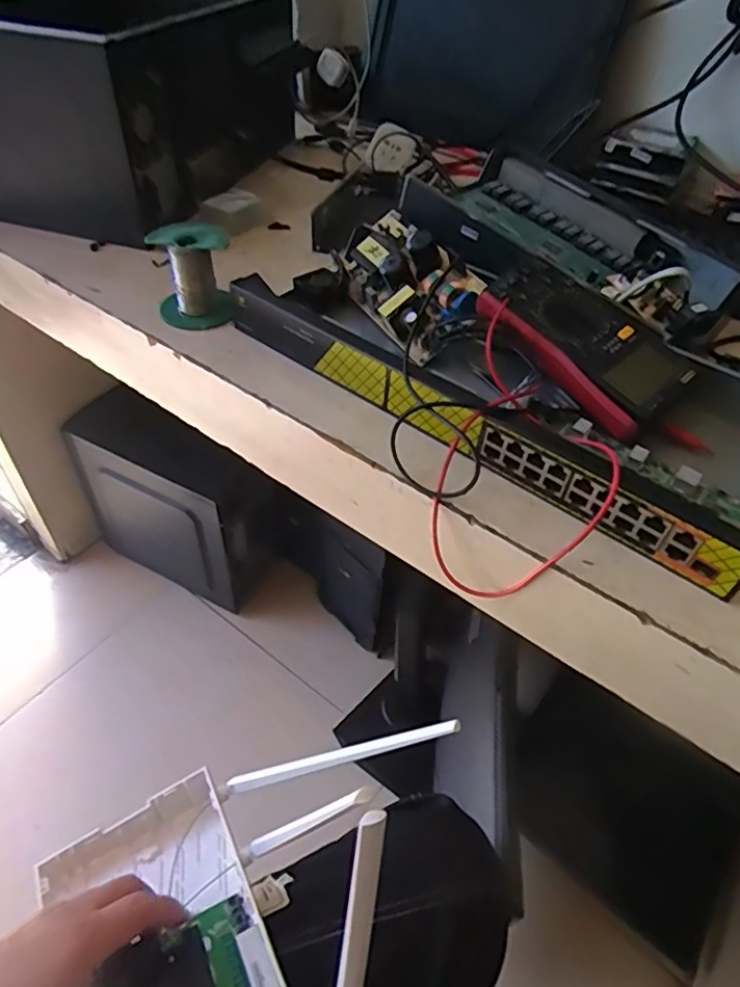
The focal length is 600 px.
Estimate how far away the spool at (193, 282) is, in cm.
52.4
